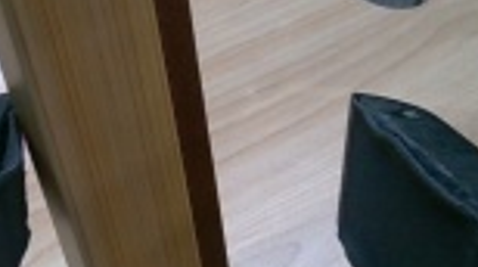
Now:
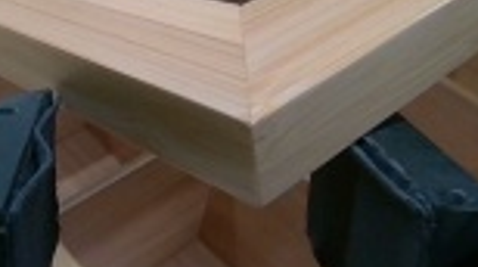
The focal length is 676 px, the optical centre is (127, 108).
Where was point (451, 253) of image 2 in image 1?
on the gripper
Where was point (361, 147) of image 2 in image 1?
on the gripper
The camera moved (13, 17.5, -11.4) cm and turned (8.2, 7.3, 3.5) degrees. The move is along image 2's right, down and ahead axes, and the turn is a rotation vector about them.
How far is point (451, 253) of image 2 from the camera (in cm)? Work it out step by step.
Same point in image 1: it moves with the camera, so can't triangulate
Depth by eye ≈ 7.1 cm
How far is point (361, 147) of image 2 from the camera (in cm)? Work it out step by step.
Same point in image 1: it moves with the camera, so can't triangulate
Depth by eye ≈ 8.5 cm
